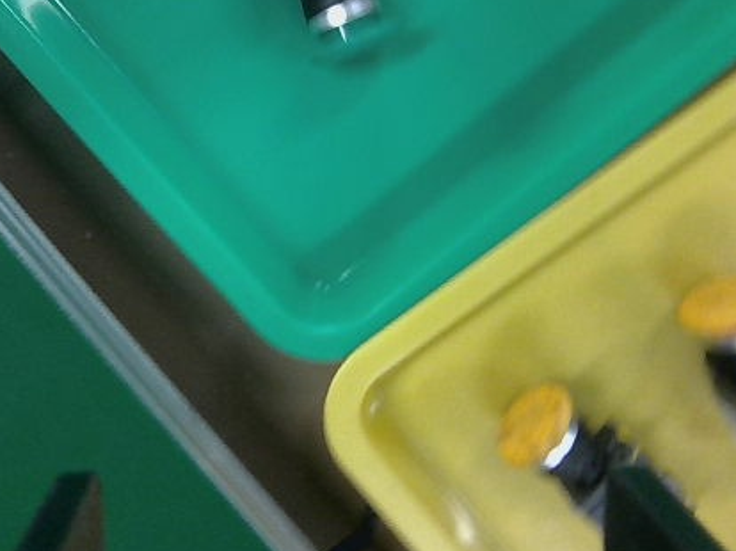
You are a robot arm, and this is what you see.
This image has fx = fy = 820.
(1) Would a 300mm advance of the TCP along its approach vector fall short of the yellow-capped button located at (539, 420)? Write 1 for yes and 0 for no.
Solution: 0
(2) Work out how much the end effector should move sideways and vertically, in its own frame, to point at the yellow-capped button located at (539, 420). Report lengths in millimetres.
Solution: Right 91mm and down 53mm
